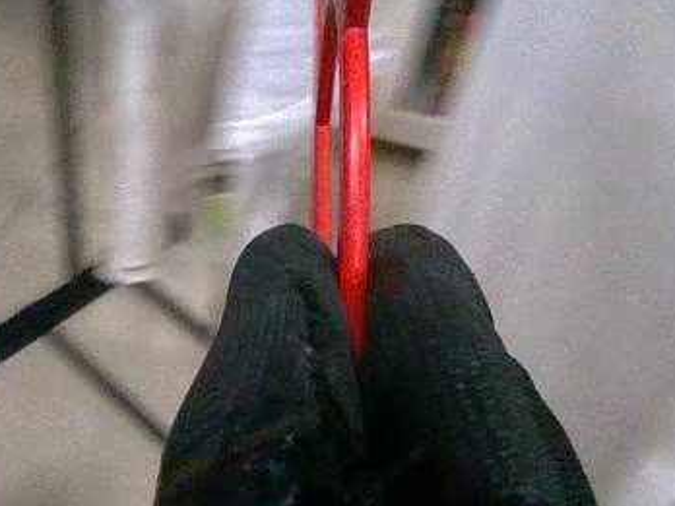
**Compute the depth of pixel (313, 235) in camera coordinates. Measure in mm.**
About 85 millimetres

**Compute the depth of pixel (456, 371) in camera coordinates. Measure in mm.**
About 67 millimetres

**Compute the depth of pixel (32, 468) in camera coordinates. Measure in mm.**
About 864 millimetres

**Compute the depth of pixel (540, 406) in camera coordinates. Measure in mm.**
About 68 millimetres

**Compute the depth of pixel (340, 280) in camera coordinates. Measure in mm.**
About 80 millimetres

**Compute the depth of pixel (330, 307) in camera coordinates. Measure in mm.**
About 74 millimetres

